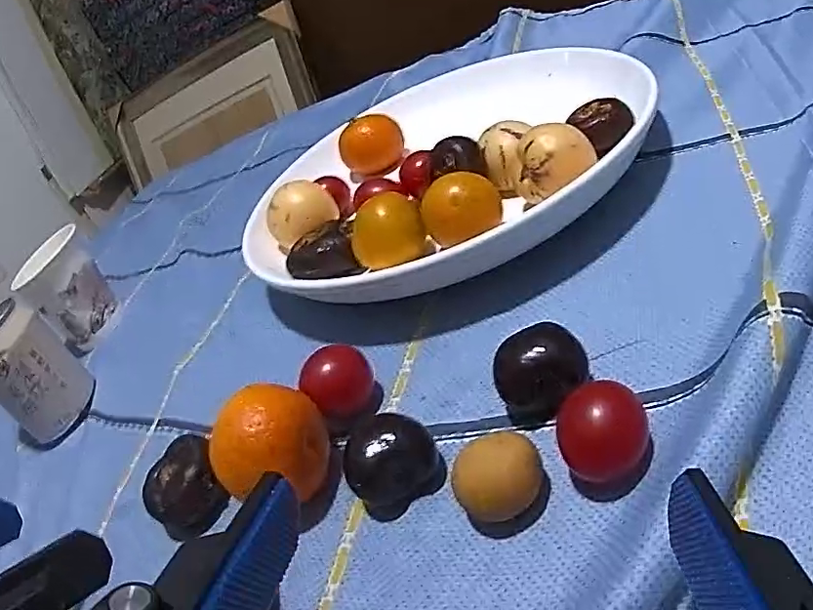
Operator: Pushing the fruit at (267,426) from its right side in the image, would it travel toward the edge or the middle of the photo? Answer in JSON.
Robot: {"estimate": "the edge"}
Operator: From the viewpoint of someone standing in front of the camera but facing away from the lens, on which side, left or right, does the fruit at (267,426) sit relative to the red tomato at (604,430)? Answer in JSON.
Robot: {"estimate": "left"}
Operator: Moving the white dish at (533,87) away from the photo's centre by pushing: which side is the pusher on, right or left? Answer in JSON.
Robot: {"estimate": "left"}
